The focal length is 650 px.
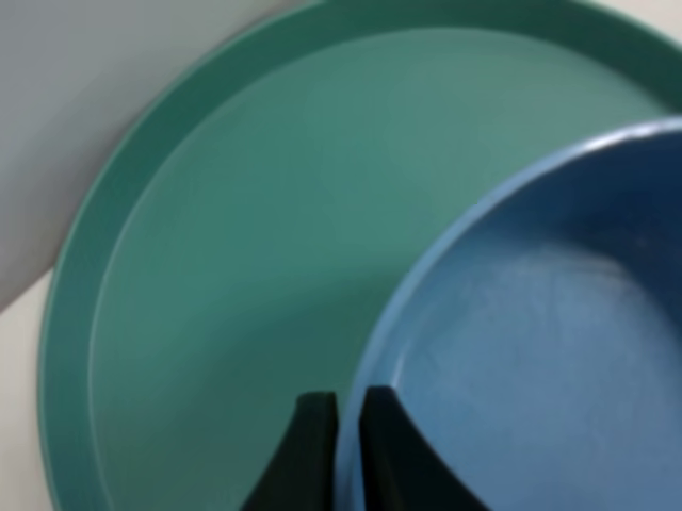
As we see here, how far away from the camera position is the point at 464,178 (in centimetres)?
21.1

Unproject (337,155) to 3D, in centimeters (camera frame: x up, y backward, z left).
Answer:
(3.2, -21.9, 0.1)

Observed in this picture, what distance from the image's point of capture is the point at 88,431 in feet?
0.645

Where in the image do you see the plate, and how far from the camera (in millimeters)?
(246, 235), 213 millimeters

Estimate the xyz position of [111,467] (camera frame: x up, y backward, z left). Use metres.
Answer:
(-0.064, -0.194, 0.067)

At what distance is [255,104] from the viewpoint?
0.228m

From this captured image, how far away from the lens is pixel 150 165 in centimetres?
22.1

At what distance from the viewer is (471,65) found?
0.739 ft

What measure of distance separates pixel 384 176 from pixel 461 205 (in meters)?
0.027

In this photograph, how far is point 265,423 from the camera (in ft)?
0.631

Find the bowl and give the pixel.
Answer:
(533, 341)

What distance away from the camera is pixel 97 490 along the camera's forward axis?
0.623 feet

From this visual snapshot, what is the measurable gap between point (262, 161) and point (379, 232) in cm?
4.8

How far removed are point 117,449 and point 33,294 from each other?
0.064m

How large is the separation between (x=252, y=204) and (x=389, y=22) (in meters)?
0.081

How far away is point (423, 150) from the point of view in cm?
21.6
